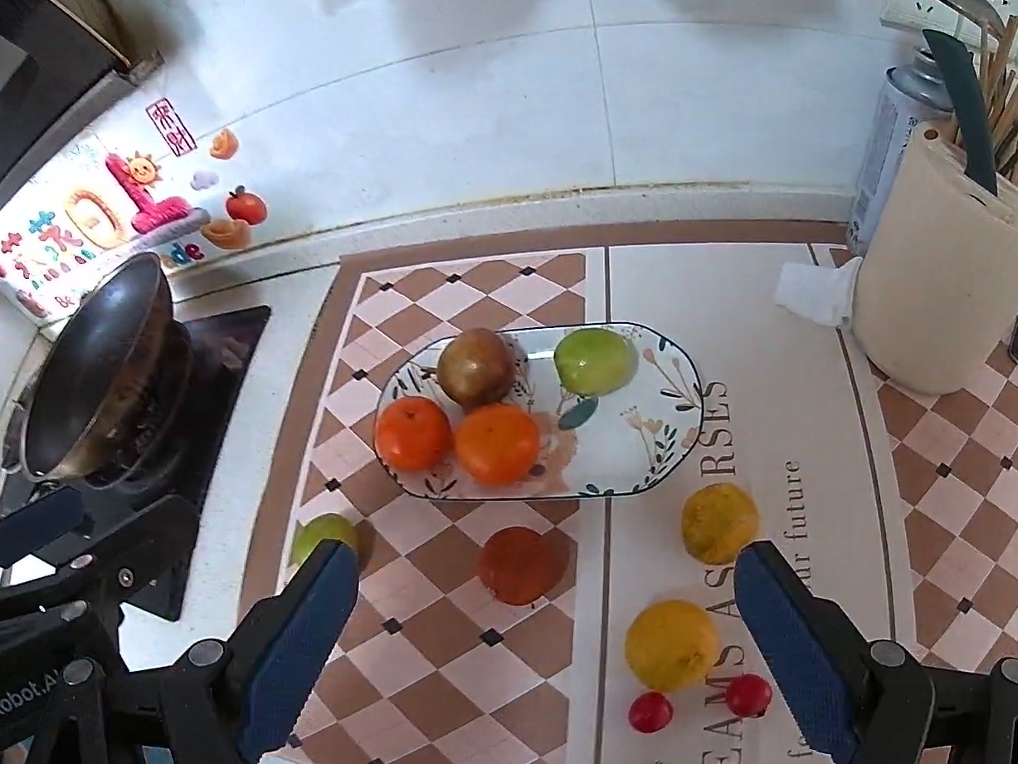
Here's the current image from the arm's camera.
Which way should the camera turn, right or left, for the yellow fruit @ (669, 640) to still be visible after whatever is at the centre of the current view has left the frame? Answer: right
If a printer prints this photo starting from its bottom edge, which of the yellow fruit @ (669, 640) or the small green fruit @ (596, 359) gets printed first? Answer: the yellow fruit
